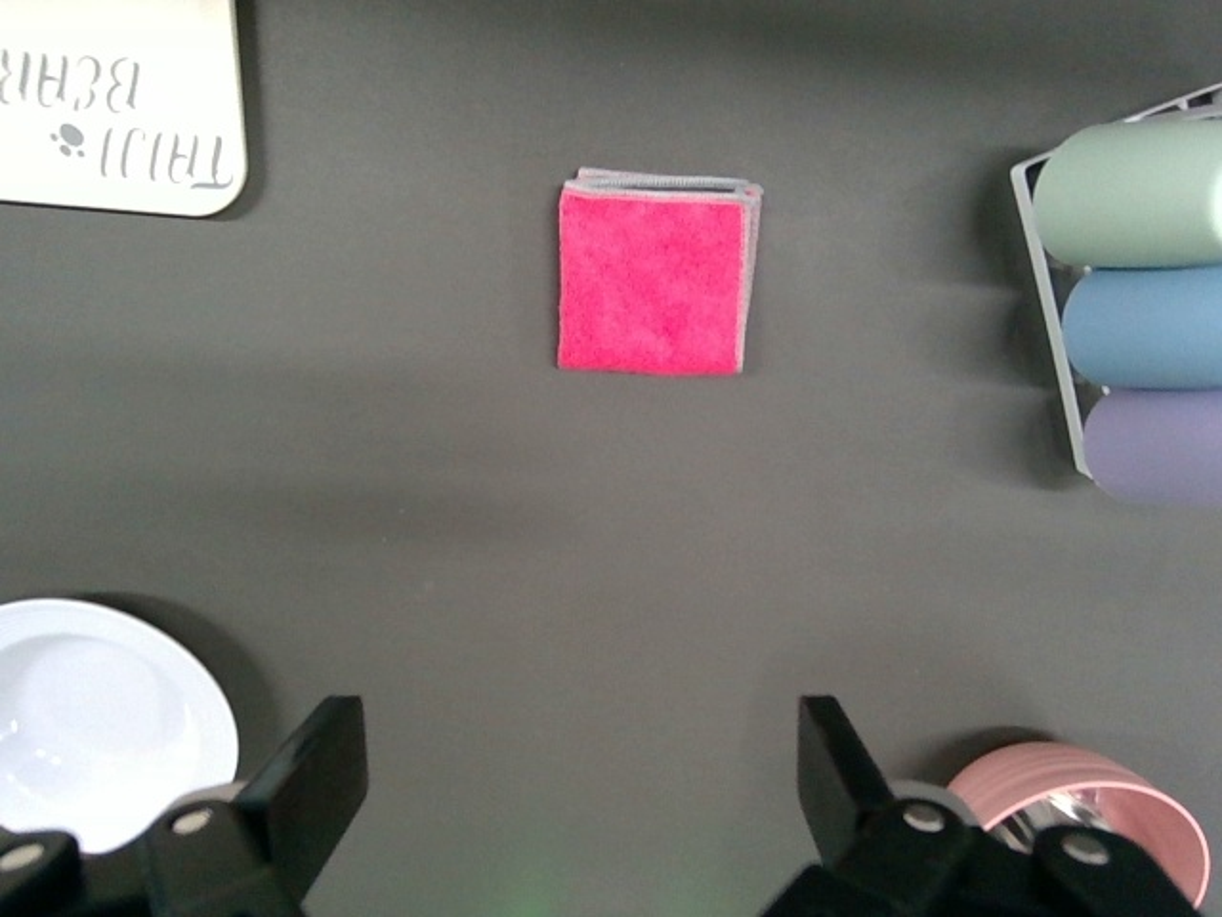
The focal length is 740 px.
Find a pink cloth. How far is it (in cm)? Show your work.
Pixel: (655, 247)
Opposite edges: (648, 374), (662, 176)
Size in the image = √((662 − 648)² + (374 − 176)²) = 198 px
True size ≈ 12.2 cm
Depth = focal length × true size / size in the image = 740 × 12.2 / 198 = 45.6 cm
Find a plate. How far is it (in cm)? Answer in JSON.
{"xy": [117, 721], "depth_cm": 56.8}
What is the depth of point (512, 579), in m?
0.55
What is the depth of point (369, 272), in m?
0.47
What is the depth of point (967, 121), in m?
0.45
